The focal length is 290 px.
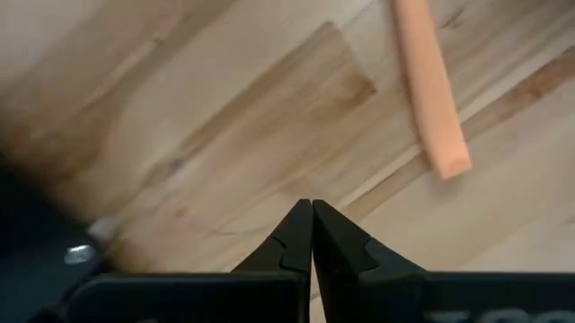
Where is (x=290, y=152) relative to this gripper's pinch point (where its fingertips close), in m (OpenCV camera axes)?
(-0.010, -0.025, 0.052)

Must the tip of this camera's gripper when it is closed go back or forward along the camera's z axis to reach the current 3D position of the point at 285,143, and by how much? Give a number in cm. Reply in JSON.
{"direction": "forward", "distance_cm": 5.0}

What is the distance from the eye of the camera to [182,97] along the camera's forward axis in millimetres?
147

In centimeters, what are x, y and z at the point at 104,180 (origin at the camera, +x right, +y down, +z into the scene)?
(-10.2, 0.9, 16.0)

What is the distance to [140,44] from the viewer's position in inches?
5.42

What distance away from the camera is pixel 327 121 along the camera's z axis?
157 millimetres

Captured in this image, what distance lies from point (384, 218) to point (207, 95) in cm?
12.6

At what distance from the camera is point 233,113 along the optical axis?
0.499 feet

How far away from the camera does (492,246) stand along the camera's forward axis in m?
0.193

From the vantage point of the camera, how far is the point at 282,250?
6.5 cm

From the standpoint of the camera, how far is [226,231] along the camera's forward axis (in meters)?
0.176

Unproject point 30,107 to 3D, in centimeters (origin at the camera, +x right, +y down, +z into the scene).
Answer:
(-12.9, -2.9, 14.4)

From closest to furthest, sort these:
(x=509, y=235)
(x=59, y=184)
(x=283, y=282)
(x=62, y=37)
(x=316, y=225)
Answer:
(x=283, y=282) → (x=316, y=225) → (x=62, y=37) → (x=59, y=184) → (x=509, y=235)

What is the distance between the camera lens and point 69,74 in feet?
0.459

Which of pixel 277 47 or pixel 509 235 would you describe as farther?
pixel 509 235

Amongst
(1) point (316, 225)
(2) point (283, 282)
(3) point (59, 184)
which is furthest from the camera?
(3) point (59, 184)

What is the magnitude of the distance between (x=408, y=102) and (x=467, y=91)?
33 mm

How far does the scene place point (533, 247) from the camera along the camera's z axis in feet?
0.641

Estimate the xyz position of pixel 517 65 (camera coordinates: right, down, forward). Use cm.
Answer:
(12.1, -5.3, 15.2)

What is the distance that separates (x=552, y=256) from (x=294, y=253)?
23.0 centimetres

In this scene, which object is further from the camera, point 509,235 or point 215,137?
point 509,235

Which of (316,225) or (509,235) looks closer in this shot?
(316,225)

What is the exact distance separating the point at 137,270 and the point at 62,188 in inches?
2.56

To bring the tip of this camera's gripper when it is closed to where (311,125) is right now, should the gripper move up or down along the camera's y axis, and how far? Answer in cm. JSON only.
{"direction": "up", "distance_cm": 4.0}

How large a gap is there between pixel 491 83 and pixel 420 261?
0.385ft

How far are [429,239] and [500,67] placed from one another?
10.8 centimetres

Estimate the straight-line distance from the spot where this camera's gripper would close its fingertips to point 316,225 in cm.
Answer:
2.3
